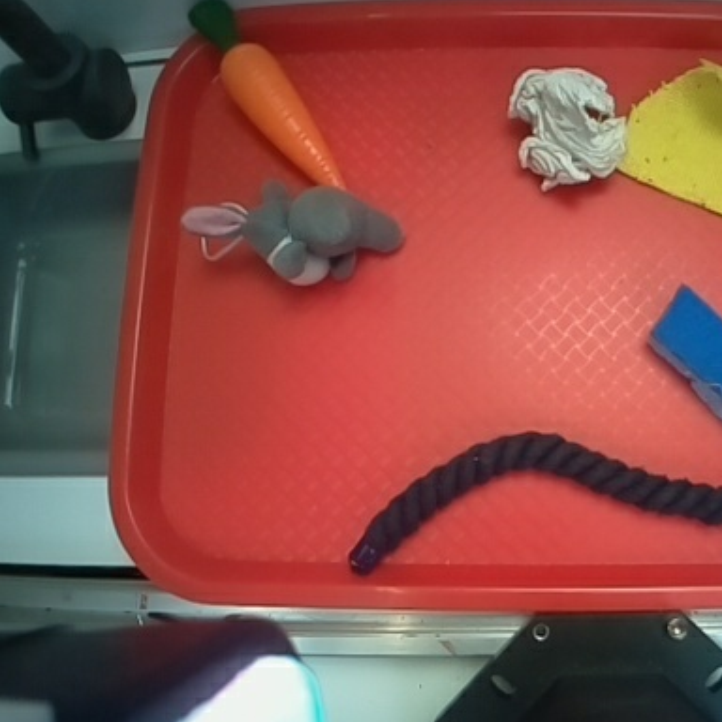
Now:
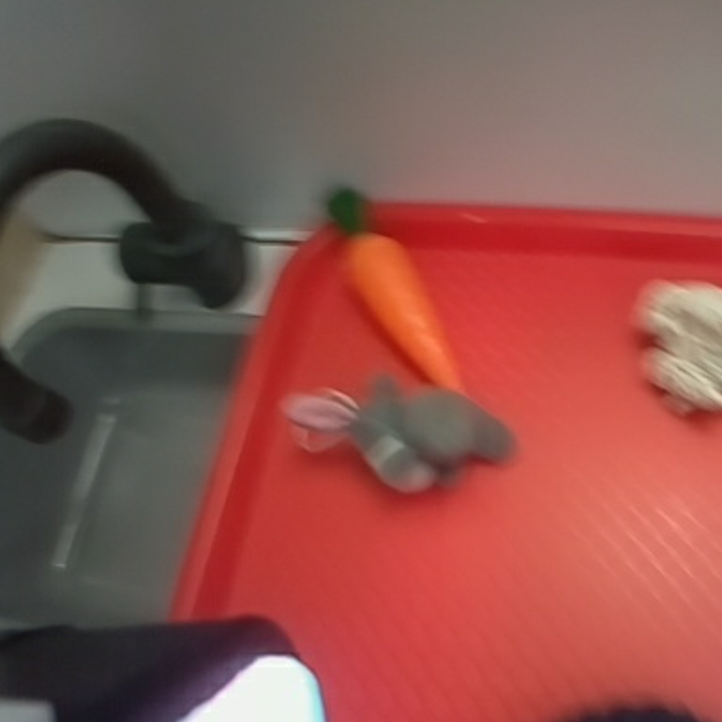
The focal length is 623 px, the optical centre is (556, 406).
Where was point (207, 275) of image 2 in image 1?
[85, 105]
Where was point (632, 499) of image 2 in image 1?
[508, 272]
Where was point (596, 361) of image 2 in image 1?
[468, 150]
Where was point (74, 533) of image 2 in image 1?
[15, 363]
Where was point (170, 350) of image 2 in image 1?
[66, 184]
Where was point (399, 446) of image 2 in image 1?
[287, 240]
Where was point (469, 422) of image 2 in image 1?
[354, 217]
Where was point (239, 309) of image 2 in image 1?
[127, 135]
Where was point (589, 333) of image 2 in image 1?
[460, 124]
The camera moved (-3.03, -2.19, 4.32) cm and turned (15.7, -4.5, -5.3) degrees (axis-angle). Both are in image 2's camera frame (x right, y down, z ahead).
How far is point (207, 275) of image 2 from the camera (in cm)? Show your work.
Match in image 1: (85, 105)
Lens distortion: too large to triangulate
Estimated depth: about 30.5 cm
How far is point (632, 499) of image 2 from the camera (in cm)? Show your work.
Match in image 1: (508, 272)
Lens distortion: small
Corrected for the turn = (508, 272) rotated by (-15.7, 4.5, 5.3) degrees = (562, 443)
Disparity in x = 562 - 632 = -70 px
Pixels from centre = 562 - 556 = 6 px
Depth = (focal length * move right - pixels from centre * move ahead) / disparity = (623 * (-3.03) - 6 * 4.32) / (-70) = (-1887.69 - 25.92) / (-70) = -1913.61 / (-70) = 27.3 cm
